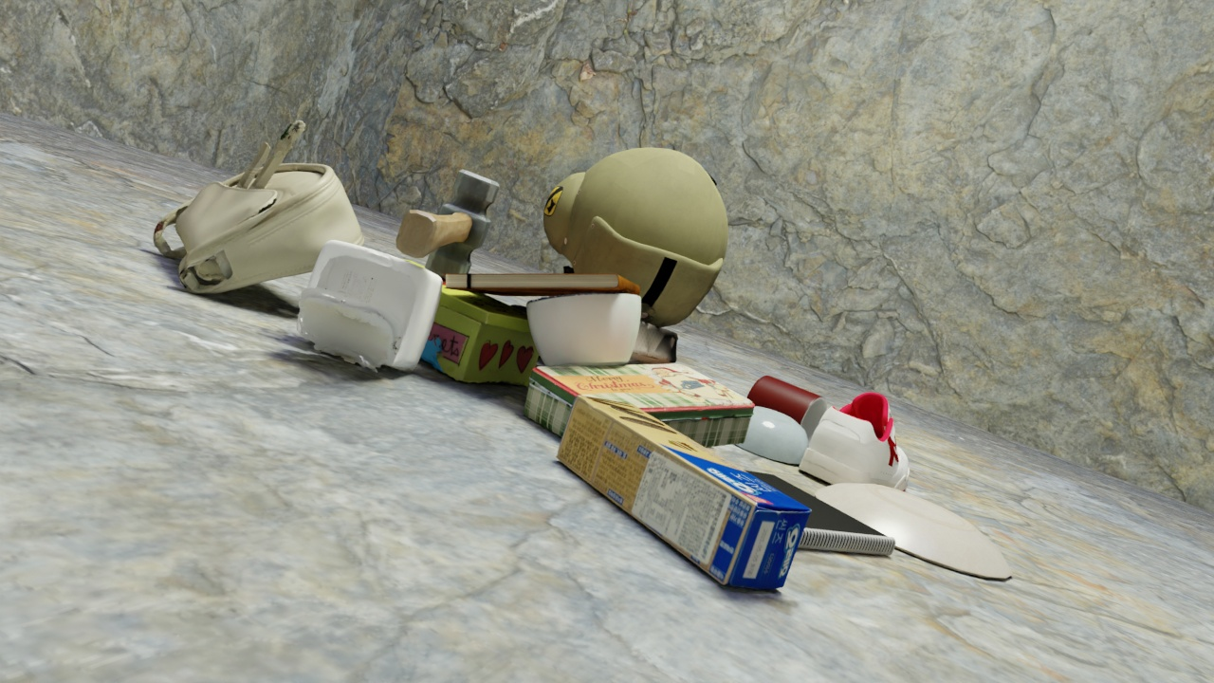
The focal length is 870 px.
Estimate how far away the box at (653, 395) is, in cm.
81.3
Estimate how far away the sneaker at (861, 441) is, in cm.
102.6
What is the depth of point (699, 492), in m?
0.577
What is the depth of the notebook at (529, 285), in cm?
90.9
